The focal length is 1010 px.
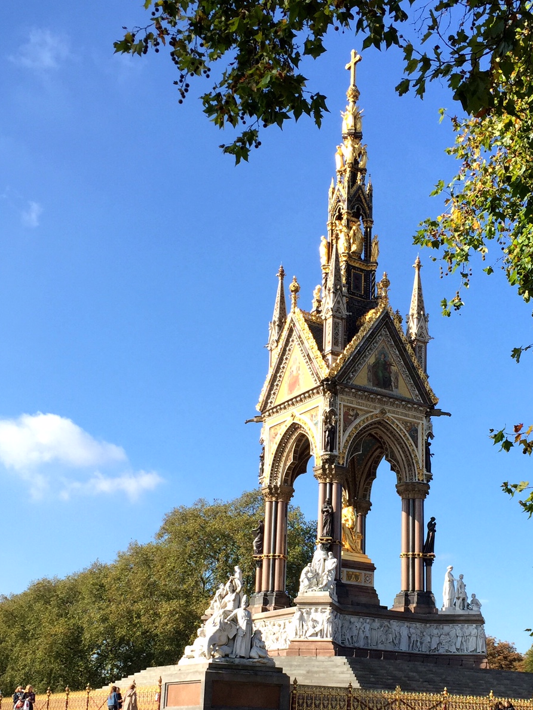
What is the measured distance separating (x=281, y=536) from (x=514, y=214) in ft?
101

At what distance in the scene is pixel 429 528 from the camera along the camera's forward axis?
39557 mm

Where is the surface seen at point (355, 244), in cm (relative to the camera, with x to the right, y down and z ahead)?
(383, -470, 4388)

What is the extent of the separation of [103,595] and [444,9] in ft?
180

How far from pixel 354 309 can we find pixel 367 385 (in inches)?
168

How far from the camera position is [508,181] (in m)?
12.4

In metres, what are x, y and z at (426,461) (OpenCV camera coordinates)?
(6.52, 4.33, 40.73)

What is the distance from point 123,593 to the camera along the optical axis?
56079 mm

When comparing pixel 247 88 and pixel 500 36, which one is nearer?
pixel 500 36

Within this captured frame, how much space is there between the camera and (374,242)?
1763 inches

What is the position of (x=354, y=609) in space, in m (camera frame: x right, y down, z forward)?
(3.10, 9.06, 35.18)

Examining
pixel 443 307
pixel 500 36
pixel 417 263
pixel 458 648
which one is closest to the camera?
pixel 500 36

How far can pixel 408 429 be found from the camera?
40936mm

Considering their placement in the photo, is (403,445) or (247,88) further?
(403,445)

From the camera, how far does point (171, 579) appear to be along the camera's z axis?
55221mm

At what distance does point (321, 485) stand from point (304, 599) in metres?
5.11

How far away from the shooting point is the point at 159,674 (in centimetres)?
2990

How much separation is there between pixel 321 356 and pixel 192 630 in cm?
2003

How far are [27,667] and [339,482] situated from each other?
94.8 feet

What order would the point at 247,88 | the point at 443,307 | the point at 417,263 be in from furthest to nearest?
the point at 417,263 > the point at 443,307 > the point at 247,88

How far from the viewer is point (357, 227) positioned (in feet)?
145

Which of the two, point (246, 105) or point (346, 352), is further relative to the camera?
point (346, 352)

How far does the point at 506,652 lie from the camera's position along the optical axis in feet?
222
